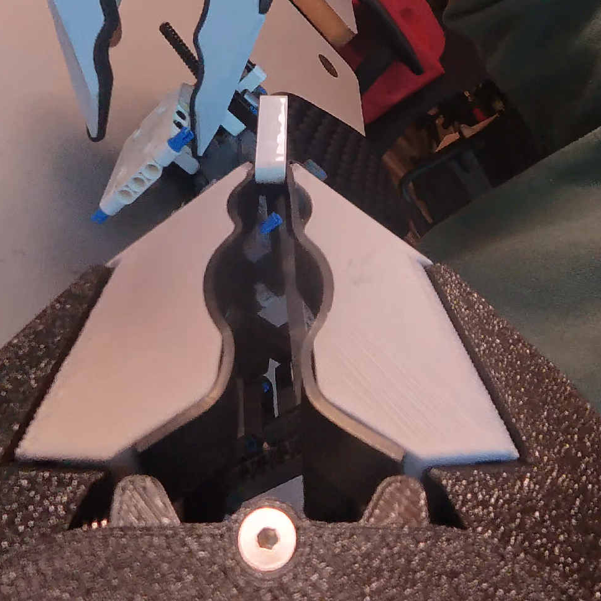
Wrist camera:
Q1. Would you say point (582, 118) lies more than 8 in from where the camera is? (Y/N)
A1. Y

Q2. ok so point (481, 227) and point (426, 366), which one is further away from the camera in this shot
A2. Point (481, 227)

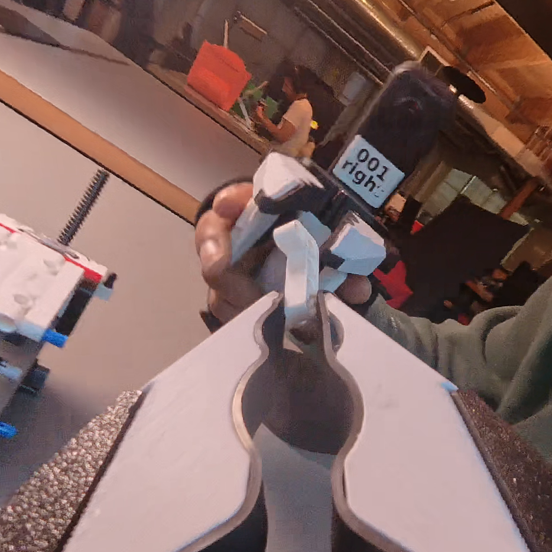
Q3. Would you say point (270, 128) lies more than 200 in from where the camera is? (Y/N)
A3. N

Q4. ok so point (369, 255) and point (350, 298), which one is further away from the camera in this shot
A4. Point (350, 298)

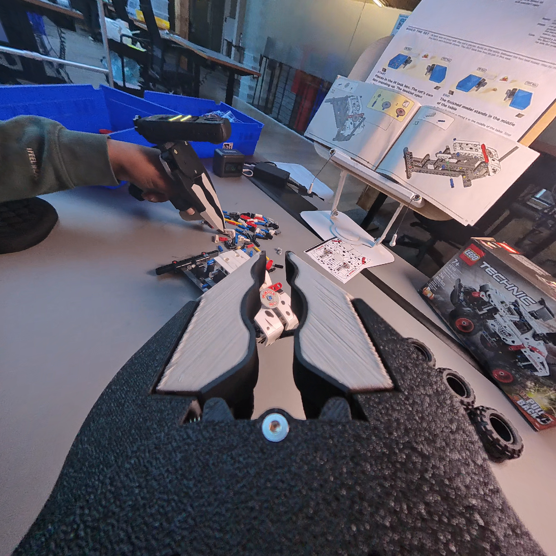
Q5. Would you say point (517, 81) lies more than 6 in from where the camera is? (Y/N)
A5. Y

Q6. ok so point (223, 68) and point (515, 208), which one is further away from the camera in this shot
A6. Point (223, 68)

